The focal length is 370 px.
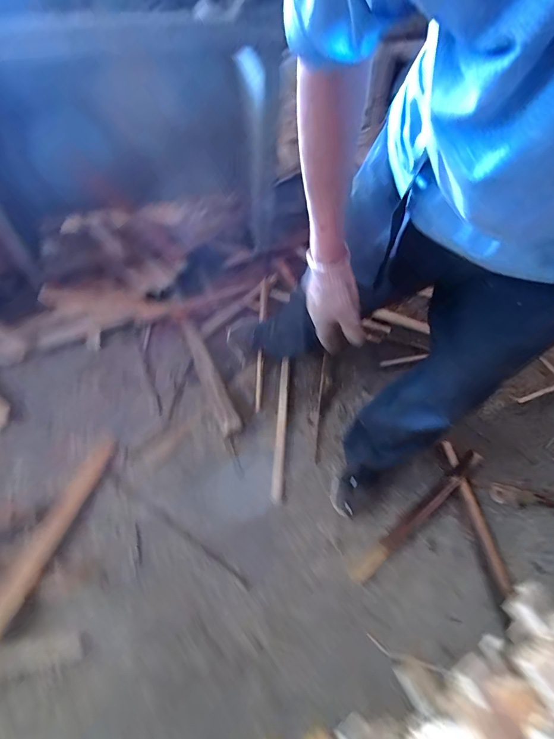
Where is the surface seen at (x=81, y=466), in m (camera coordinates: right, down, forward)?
(-0.532, 0.262, 0.992)

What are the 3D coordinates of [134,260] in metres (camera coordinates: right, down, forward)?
(-0.505, -0.385, 1.291)

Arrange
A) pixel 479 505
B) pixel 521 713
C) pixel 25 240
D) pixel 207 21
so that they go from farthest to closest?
1. pixel 25 240
2. pixel 479 505
3. pixel 207 21
4. pixel 521 713

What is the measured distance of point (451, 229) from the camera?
46.9 centimetres

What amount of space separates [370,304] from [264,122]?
31.11 inches

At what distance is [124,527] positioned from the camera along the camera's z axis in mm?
910

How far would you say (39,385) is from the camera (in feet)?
3.725

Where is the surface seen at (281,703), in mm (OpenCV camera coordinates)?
(9, 663, 727)

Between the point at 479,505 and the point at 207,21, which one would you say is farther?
the point at 479,505

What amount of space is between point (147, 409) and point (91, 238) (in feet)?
2.406

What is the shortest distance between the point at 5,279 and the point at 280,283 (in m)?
0.955

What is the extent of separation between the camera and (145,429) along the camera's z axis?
42.45 inches

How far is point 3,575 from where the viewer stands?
801 millimetres

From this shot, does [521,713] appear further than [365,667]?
No

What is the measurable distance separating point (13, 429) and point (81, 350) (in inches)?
11.98

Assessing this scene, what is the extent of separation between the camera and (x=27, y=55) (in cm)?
80.4

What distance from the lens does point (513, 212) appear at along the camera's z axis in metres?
0.262

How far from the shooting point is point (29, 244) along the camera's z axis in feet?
4.127

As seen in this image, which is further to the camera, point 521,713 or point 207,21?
point 207,21

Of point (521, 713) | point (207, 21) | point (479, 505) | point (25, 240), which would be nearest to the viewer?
point (521, 713)

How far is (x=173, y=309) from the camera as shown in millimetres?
1283

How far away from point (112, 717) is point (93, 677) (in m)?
0.081

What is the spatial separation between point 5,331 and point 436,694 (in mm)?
1419
